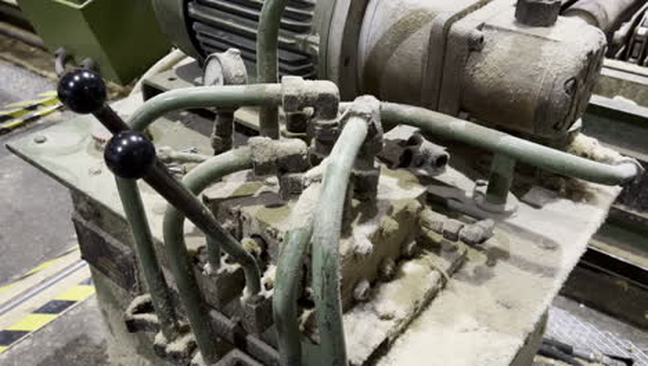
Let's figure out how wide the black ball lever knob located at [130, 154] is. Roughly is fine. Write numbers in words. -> Four centimetres.
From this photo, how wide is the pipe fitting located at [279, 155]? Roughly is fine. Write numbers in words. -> Three centimetres.
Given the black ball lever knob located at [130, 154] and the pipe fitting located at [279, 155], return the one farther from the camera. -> The pipe fitting.
